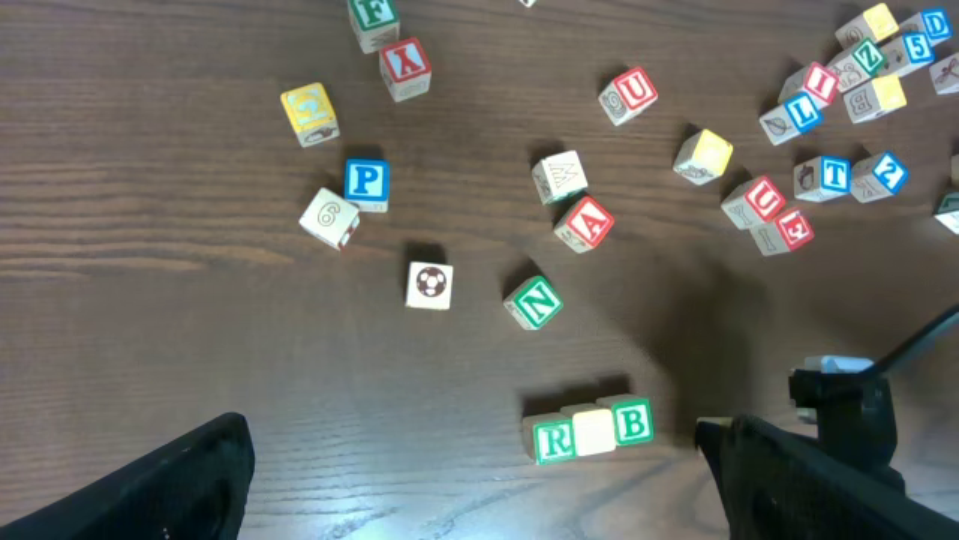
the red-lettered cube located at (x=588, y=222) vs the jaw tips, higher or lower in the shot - higher
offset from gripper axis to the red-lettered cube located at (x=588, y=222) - right: 79 mm, down: 57 mm
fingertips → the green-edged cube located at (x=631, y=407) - 291 mm
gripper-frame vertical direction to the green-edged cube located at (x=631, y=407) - down
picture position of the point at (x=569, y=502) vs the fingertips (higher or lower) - lower
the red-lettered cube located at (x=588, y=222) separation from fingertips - 292 mm
